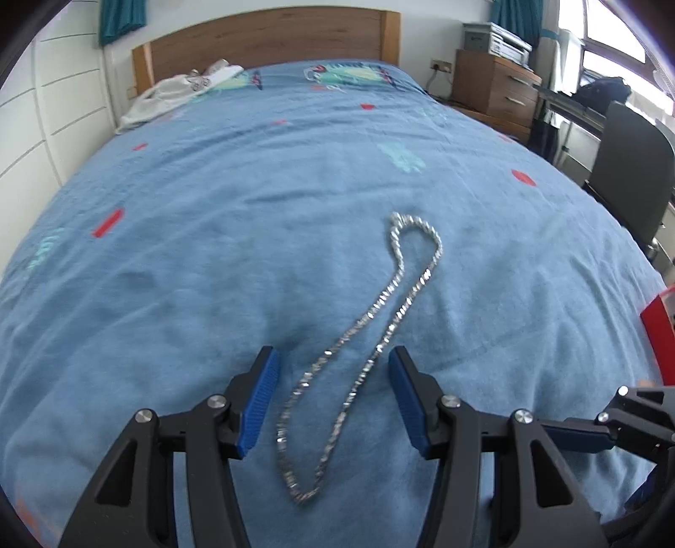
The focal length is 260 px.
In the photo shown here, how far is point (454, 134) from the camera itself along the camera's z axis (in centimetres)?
39.1

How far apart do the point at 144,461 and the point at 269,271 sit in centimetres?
12.0

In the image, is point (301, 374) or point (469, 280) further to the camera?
point (469, 280)

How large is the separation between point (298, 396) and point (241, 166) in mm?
244

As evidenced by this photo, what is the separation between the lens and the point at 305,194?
205 millimetres

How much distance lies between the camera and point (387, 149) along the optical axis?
29.5 centimetres

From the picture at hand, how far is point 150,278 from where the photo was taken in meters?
0.144

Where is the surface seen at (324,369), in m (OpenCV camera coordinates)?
(-0.004, 0.039, 0.114)

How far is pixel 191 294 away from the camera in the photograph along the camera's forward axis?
0.138 metres

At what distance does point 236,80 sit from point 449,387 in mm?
1221

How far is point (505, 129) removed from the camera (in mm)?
1163

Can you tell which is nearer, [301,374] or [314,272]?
[301,374]

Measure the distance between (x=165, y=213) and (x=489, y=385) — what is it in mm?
271

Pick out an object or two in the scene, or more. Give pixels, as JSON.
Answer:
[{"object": "dark chair", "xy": [628, 168]}]

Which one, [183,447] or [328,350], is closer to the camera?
[183,447]

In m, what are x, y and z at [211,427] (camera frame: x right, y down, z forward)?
(-0.036, 0.042, 0.061)

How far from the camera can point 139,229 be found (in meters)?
0.179

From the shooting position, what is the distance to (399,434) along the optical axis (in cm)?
9.5
